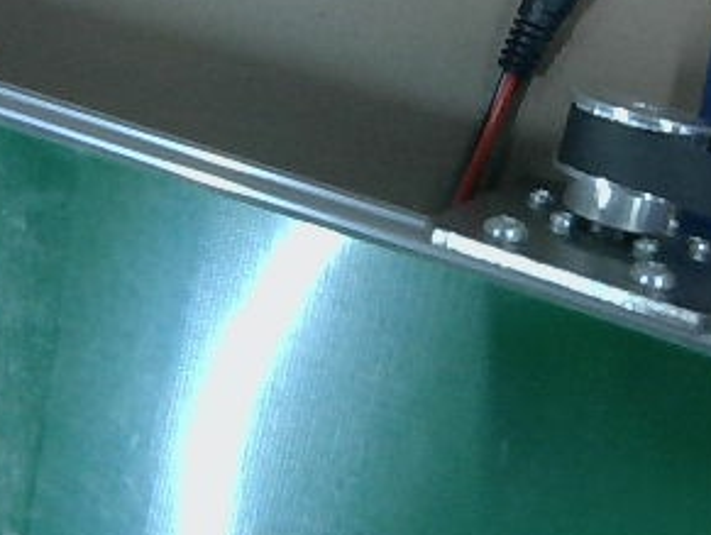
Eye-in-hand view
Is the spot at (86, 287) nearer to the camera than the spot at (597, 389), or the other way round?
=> The spot at (597, 389)
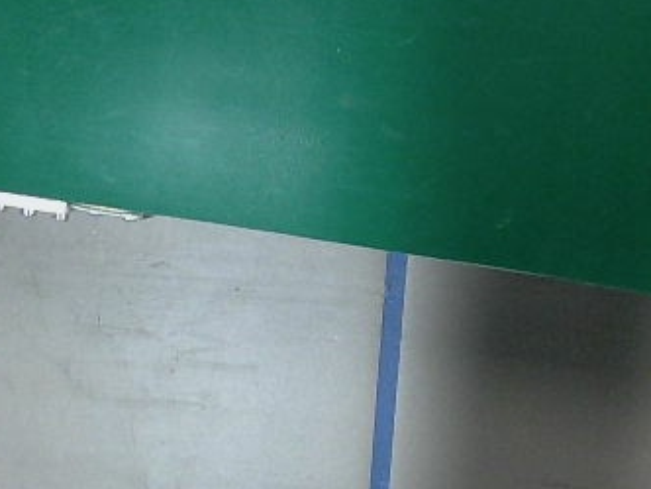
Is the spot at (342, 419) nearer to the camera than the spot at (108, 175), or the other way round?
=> The spot at (108, 175)
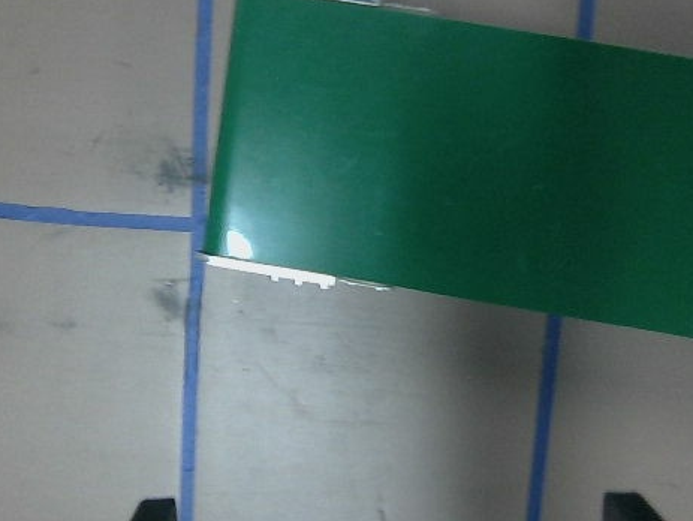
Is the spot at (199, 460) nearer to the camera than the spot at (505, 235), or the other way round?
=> The spot at (505, 235)
